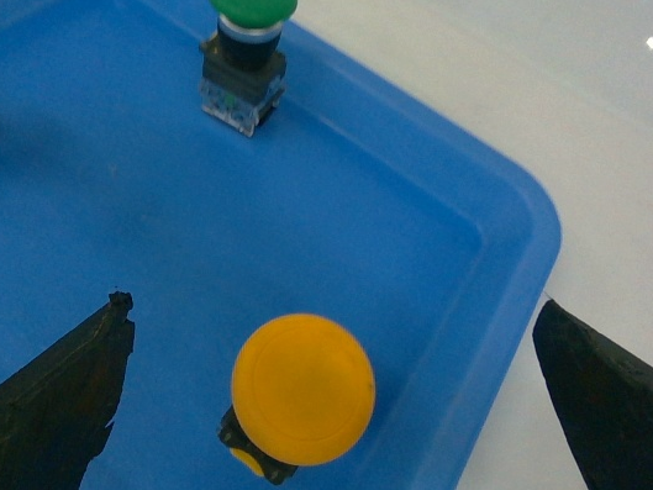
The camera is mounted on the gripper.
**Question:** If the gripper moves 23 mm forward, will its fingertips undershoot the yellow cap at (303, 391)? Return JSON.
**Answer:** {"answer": false}

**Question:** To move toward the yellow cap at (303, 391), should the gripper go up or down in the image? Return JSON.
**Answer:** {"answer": "down"}

